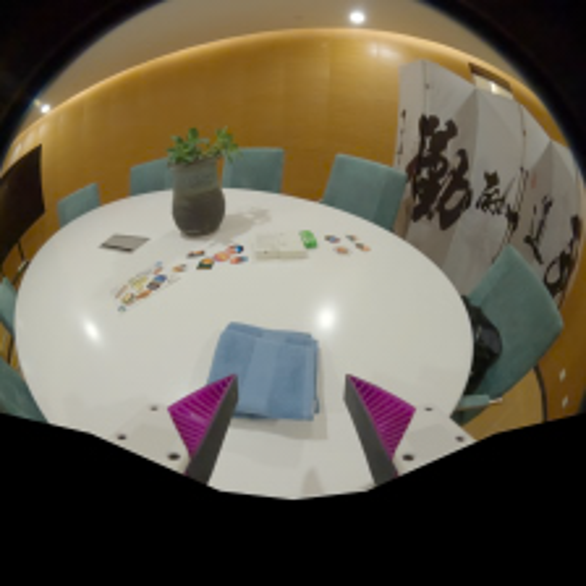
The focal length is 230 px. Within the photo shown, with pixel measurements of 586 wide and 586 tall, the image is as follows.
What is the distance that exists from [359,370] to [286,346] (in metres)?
0.15

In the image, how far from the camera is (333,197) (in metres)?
1.37

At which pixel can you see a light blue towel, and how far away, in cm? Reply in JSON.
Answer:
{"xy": [262, 367], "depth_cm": 35.4}

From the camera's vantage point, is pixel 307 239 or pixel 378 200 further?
pixel 378 200

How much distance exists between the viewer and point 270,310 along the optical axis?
514mm

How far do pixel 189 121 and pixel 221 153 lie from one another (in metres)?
2.53

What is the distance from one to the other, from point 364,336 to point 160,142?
11.344ft

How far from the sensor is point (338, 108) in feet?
6.06

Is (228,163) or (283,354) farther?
(228,163)

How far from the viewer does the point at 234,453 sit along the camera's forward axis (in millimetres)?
275

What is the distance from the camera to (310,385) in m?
0.33

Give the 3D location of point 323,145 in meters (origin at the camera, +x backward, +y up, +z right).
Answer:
(-2.195, 1.667, 0.337)

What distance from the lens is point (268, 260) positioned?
2.184 ft

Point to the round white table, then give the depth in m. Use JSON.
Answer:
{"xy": [393, 302], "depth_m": 0.554}

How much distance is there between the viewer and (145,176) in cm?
143.1

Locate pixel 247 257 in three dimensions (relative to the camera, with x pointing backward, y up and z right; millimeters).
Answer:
(-673, 104, -138)

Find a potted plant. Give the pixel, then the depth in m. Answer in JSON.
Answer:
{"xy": [200, 184], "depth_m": 0.643}

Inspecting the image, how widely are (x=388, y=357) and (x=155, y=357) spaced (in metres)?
0.48

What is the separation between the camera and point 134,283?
1.829ft

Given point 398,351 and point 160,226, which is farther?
point 160,226
